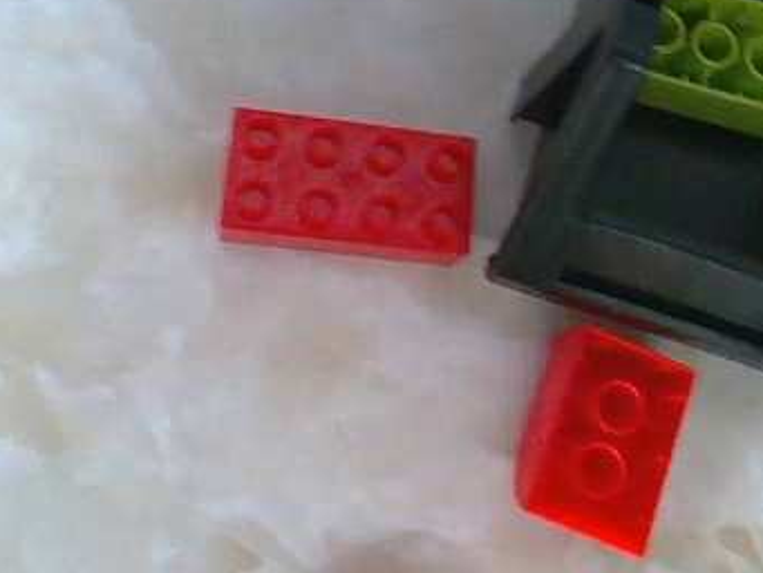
If a loop walks image rows from top to bottom, which of the lime green lego at [739, 63] or the small red studded brick at [312, 182] does it hit first? the lime green lego
If this photo were rotated 180 degrees, would the small red studded brick at [312, 182] end up to the right or left of the lime green lego at [739, 63]? right
Quick one: tapping the small red studded brick at [312, 182] to move it farther from the lime green lego at [739, 63]. right or left side, as seen in the image? right
Suppose the image is mirrored top-to-bottom; is the small red studded brick at [312, 182] then positioned higher in it than the lime green lego at [739, 63]? yes
